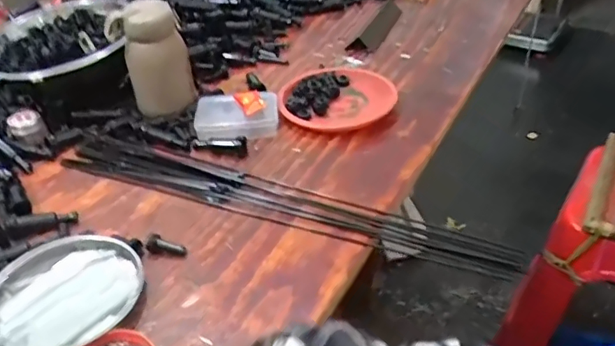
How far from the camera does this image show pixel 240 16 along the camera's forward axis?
3.102 ft

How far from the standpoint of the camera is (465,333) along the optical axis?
1.44 metres

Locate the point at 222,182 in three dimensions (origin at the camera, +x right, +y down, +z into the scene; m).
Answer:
(-0.096, 0.011, 0.623)

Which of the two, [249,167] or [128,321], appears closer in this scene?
[128,321]

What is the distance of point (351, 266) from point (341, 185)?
0.413 feet

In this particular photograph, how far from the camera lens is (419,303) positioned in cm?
144.2

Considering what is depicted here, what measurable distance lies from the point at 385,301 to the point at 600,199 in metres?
0.64

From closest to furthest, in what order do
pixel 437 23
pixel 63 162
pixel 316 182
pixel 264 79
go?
pixel 316 182, pixel 63 162, pixel 264 79, pixel 437 23

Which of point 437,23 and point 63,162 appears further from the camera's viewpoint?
point 437,23

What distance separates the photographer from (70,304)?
0.49m

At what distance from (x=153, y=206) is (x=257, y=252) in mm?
139

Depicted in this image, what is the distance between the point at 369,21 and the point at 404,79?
7.69 inches

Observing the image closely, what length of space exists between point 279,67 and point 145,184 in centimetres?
31.8

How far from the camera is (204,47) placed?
2.726ft

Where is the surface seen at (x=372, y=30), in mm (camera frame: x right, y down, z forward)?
(108, -240, 918)

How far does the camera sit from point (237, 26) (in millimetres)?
922

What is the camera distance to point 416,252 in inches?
21.09

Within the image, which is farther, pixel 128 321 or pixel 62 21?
pixel 62 21

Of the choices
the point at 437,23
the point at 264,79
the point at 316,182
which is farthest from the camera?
the point at 437,23

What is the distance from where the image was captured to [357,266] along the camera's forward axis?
524mm

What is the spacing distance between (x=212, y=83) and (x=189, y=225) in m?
0.33

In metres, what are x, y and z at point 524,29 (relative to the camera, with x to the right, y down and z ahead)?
(0.810, -0.536, 2.046)

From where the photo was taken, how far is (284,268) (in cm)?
51.8
